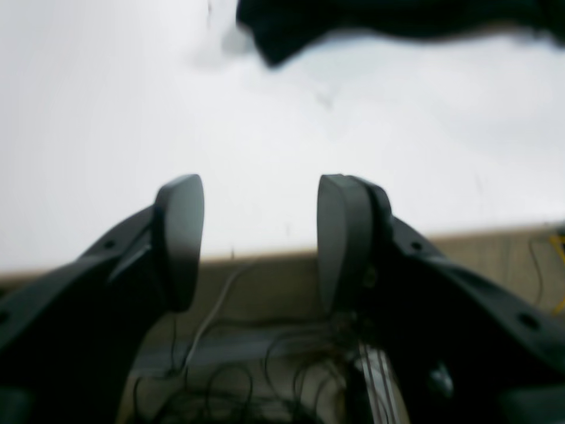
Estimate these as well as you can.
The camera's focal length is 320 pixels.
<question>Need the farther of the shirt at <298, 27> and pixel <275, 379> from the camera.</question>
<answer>The more distant is pixel <275, 379>.</answer>
